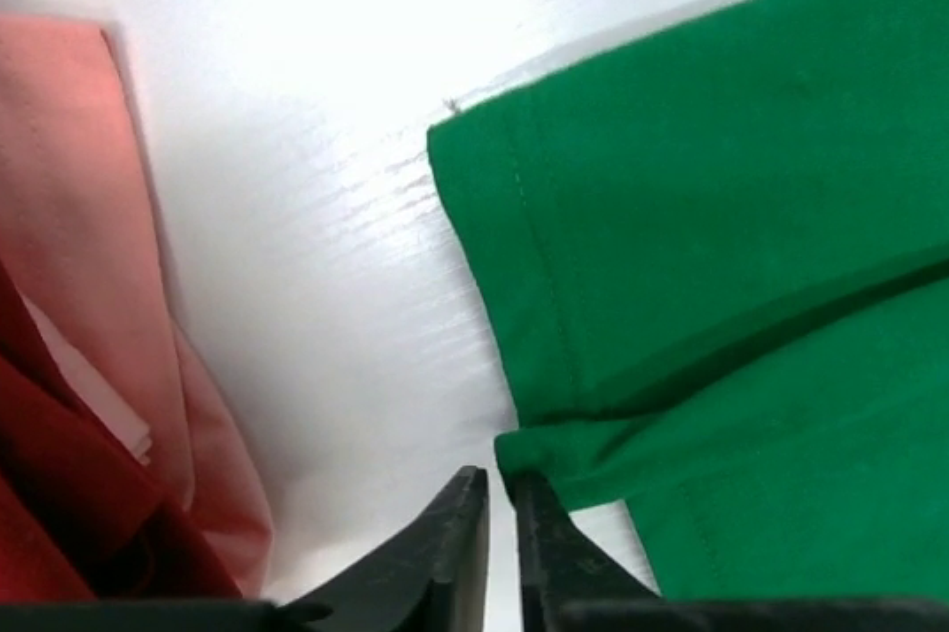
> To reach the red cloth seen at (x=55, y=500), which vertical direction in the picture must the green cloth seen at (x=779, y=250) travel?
down
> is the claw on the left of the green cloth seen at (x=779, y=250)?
yep
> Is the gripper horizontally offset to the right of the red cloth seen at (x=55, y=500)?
yep
